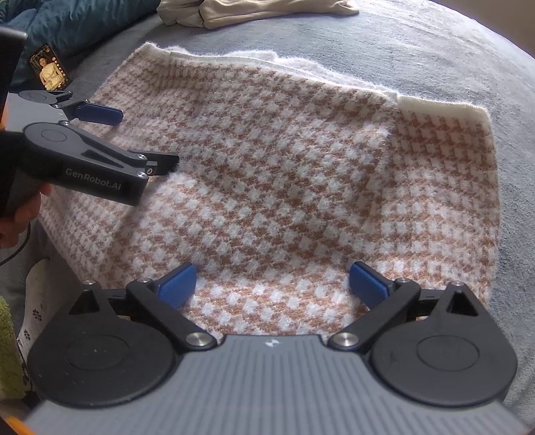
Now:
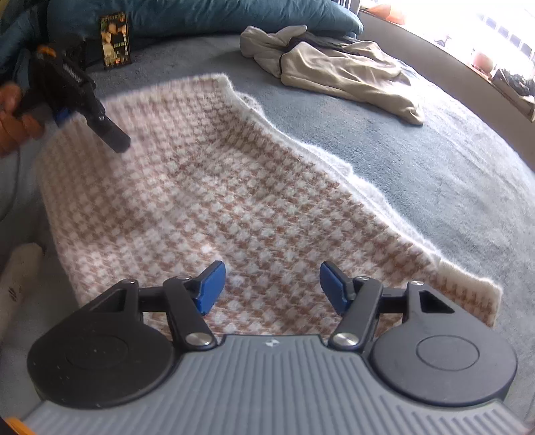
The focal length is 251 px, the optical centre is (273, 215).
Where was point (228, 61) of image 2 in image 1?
[154, 35]
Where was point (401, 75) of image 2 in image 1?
out of view
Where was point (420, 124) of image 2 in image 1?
[356, 13]
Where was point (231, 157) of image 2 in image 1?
[165, 96]
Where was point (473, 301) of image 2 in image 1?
[451, 120]
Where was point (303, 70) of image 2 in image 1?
[222, 10]
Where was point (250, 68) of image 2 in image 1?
[176, 31]
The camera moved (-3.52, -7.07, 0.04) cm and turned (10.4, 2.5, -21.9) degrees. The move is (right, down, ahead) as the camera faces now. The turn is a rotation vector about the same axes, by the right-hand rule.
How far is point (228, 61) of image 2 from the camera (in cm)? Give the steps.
Match in image 1: (154, 35)
Lens distortion: too large to triangulate
Estimated depth ≈ 54.1 cm
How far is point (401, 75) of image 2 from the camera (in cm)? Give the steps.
Match in image 1: out of view, so can't triangulate
Estimated depth ≈ 62.7 cm
